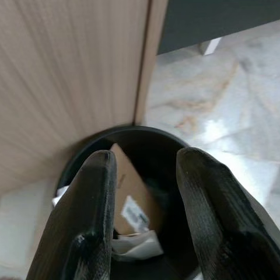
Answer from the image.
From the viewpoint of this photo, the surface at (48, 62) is 23.7 centimeters away.
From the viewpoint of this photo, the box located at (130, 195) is 49.4 centimeters away.
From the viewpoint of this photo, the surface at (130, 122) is 50.3 centimeters away.
